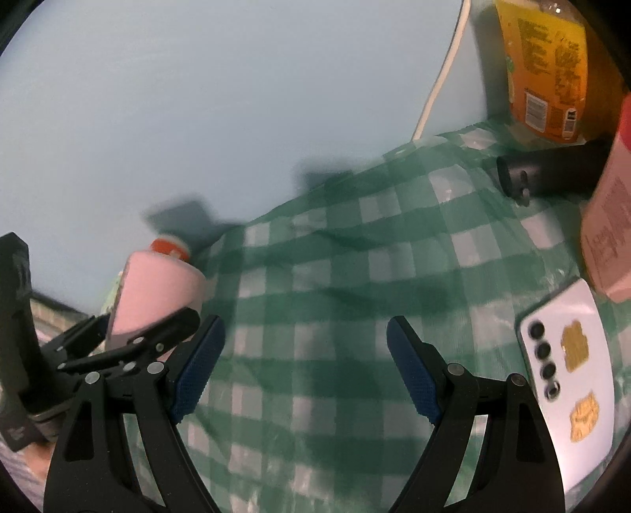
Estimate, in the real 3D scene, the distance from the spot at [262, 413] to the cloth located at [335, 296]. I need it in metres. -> approximately 0.116 m
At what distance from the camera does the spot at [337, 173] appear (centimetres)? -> approximately 24.2 cm
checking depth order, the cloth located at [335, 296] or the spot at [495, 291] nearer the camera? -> the spot at [495, 291]
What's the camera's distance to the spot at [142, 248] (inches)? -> approximately 12.1 in
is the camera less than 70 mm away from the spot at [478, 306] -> no
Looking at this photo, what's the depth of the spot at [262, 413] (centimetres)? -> approximately 16.9 cm
